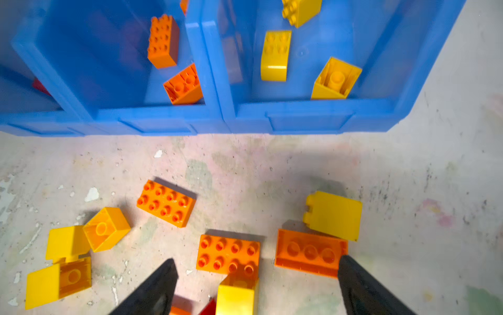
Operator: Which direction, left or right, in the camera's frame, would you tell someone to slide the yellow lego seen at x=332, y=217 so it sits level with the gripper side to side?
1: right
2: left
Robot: 2
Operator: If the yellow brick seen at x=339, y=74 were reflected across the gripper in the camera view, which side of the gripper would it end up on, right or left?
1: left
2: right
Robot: 1
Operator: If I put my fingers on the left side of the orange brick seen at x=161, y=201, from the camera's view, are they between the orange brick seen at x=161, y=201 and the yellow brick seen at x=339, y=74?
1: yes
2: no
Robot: 2
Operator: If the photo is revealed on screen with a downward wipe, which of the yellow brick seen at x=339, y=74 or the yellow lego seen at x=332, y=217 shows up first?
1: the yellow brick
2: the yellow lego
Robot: 1
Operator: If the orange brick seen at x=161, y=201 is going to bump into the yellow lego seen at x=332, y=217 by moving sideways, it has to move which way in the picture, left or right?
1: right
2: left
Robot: 1
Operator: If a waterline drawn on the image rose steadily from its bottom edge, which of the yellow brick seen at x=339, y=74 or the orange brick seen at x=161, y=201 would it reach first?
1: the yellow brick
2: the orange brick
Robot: 2
